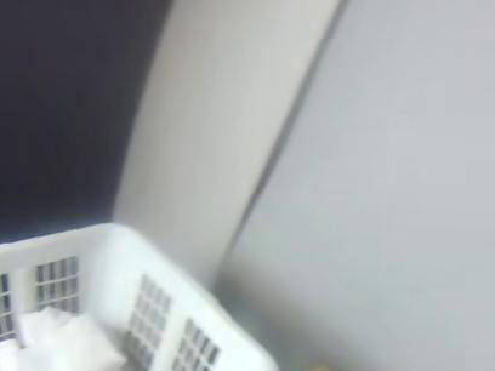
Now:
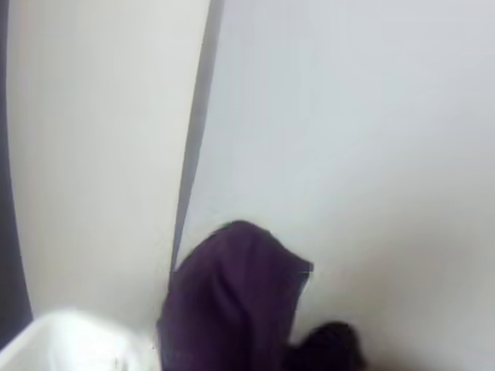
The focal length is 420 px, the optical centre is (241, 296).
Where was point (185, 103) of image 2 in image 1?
[277, 121]
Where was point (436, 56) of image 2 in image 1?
[470, 123]
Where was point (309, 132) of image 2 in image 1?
[360, 166]
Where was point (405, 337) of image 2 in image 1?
[392, 368]
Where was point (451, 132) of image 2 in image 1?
[469, 189]
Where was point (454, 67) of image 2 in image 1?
[483, 135]
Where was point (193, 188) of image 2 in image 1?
[263, 190]
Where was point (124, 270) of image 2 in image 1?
[189, 246]
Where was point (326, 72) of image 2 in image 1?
[385, 120]
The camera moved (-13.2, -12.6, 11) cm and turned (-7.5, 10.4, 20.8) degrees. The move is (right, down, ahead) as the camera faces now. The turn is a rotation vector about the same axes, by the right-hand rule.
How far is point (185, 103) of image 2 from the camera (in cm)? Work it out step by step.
Match in image 1: (277, 121)
Lens distortion: too large to triangulate
Estimated depth: about 68.9 cm
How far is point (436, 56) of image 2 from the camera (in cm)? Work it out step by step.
Match in image 1: (470, 123)
Lens distortion: too large to triangulate
Estimated depth: about 46.2 cm
